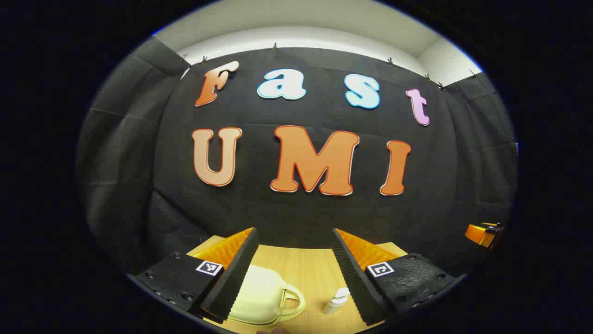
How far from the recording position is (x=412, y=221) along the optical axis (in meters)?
0.548

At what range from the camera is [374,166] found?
1.774 feet

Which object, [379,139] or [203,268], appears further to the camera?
[379,139]

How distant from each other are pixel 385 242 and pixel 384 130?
0.637 m

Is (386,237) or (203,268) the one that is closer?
(203,268)

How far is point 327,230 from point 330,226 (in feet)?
0.085

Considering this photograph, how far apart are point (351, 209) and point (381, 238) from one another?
0.284m

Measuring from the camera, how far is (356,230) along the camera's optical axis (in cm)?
59.4

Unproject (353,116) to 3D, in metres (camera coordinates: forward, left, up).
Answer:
(0.523, -0.231, 0.245)

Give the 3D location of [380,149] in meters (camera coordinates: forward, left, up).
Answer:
(0.528, -0.345, 0.098)

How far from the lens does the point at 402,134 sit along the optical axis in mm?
503

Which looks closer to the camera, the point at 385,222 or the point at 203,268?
the point at 203,268

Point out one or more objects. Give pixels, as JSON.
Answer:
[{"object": "small cream suitcase", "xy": [259, 297]}, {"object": "wooden table", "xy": [305, 269]}, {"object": "white pump bottle", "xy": [336, 301]}]

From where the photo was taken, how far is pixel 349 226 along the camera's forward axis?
0.594 m

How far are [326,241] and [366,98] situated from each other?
2.445 feet

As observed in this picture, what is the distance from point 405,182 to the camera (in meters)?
0.526

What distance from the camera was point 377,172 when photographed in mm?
541

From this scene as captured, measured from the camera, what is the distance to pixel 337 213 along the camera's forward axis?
59.0 centimetres
